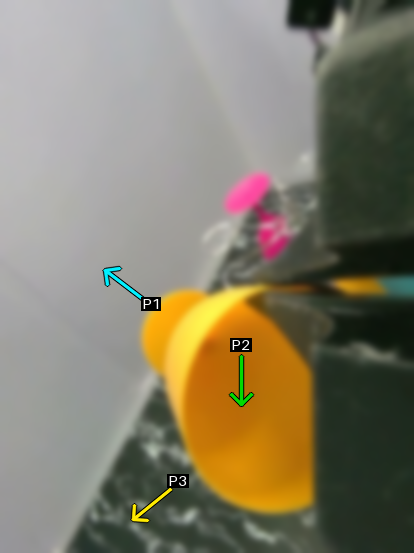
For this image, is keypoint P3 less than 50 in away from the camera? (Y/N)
Y
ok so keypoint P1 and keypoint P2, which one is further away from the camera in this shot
keypoint P1
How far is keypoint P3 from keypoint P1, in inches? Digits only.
19.3
